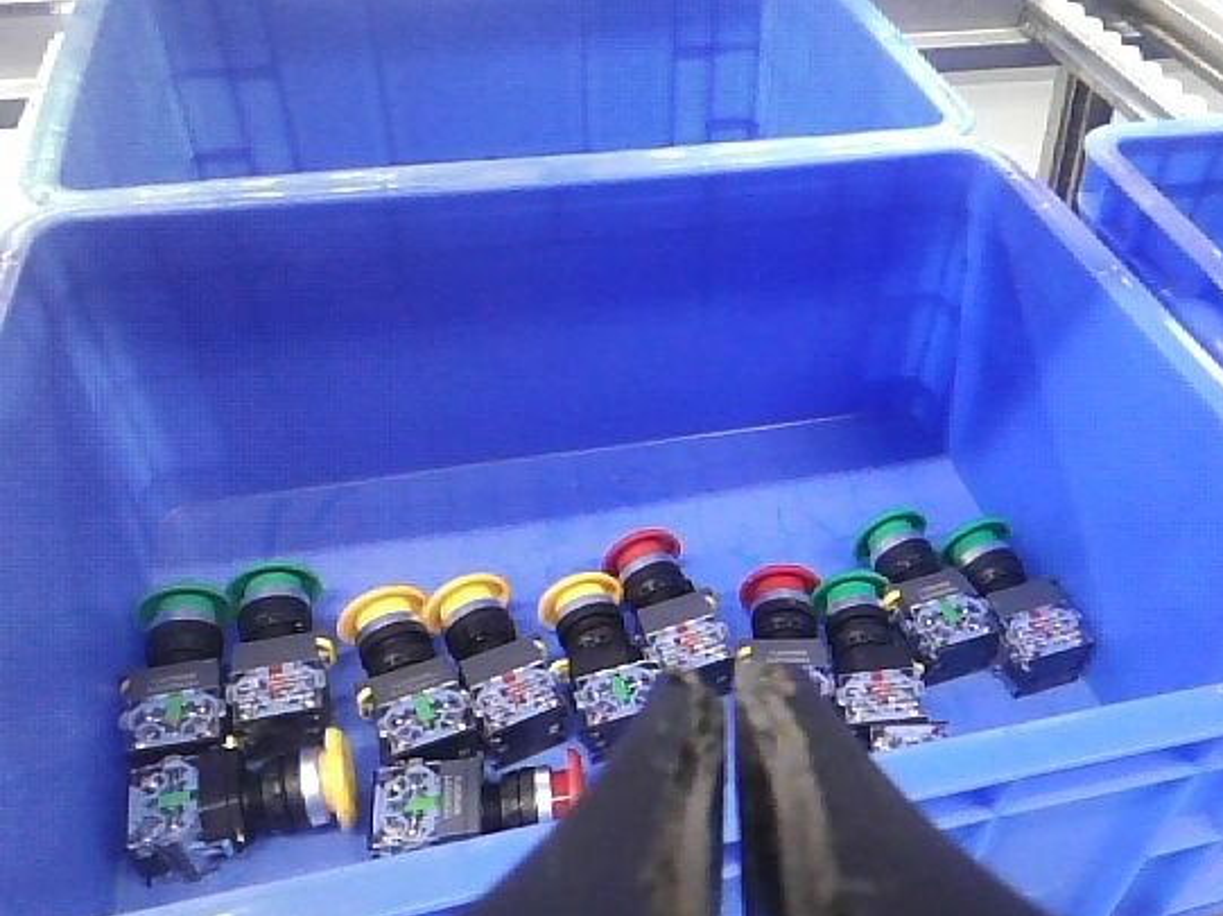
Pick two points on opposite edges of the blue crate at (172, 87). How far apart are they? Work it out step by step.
Actual size ≈ 42.2 cm
Edges: (46, 96), (918, 56)
Size in pixels = √((918 - 46)² + (96 - 56)²) = 873 px
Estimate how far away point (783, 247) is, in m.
0.531
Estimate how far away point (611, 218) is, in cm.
49.3
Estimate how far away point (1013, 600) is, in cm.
49.3
